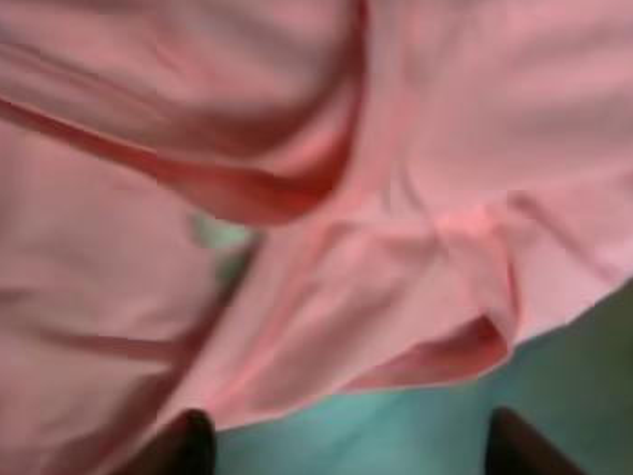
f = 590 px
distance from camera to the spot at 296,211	9.5 in
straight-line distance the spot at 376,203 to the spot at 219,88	3.1 in
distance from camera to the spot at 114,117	9.0 in
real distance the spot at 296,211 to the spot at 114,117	3.1 in
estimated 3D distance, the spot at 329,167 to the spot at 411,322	3.2 in
